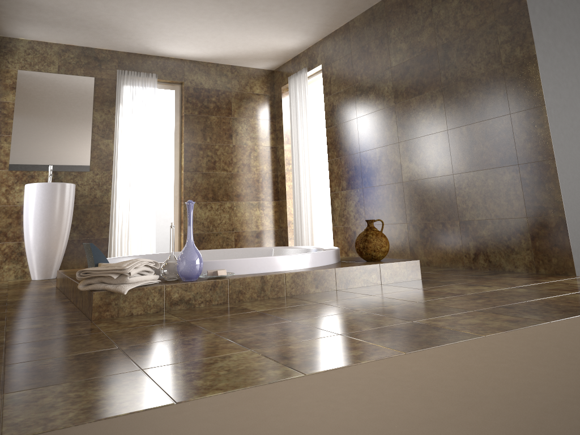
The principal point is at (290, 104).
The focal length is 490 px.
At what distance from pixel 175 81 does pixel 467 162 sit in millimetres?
3719

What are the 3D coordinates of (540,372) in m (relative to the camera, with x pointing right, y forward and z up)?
(0.60, 1.17, -0.64)

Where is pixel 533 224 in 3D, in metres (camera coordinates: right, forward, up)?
(1.61, 3.24, -0.79)

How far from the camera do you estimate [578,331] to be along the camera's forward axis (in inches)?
62.0

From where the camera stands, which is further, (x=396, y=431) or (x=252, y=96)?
(x=252, y=96)

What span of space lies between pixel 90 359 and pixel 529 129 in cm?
294

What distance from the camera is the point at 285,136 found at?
6.40 m

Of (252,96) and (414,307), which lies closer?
(414,307)

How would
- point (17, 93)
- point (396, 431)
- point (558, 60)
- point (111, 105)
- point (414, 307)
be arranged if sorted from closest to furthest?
point (396, 431), point (414, 307), point (558, 60), point (17, 93), point (111, 105)

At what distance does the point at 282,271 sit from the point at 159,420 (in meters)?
1.91

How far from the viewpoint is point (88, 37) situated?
5369mm

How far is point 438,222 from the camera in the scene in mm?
3955

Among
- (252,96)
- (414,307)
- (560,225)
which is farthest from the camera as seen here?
(252,96)

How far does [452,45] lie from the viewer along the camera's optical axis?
3.98 metres

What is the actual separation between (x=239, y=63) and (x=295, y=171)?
5.33 ft

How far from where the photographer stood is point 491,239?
3506 millimetres

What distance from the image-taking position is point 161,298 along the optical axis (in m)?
2.38

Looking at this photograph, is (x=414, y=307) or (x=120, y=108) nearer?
(x=414, y=307)

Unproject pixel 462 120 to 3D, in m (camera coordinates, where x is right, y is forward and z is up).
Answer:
(1.35, 3.83, -0.12)

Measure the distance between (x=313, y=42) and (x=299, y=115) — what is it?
2.99 ft

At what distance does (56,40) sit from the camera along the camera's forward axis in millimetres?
5419

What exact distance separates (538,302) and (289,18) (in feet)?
12.1

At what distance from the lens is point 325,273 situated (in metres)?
2.84
